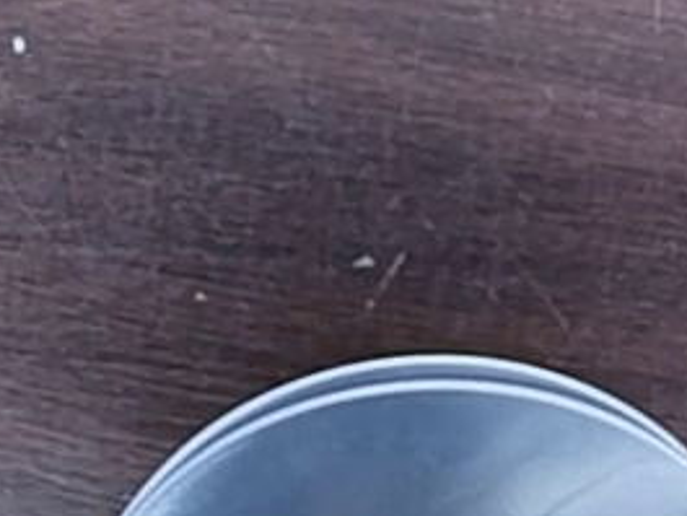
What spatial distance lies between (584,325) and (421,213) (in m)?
0.022

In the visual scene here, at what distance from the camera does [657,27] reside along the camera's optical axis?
9.5cm

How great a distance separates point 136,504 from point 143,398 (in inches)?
0.51

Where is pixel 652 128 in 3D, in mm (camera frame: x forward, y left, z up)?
(95, -35, 15)

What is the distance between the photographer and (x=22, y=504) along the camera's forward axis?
0.323 feet

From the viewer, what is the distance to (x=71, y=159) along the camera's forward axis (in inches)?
3.91

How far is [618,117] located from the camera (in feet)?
0.312

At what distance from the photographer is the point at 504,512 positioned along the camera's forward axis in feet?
0.262

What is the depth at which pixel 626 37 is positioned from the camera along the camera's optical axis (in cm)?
9.5

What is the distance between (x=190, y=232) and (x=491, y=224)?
33 millimetres

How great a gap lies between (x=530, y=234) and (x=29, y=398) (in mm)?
61

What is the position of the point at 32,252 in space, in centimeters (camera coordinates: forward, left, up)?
(9.9, 3.7, 0.1)

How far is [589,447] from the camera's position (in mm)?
81

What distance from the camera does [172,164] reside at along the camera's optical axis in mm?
98

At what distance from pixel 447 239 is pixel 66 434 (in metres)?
0.049

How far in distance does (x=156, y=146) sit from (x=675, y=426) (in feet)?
0.220

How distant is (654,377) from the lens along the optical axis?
3.70 inches

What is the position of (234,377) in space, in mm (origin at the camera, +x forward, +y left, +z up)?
(97, 12, -13)
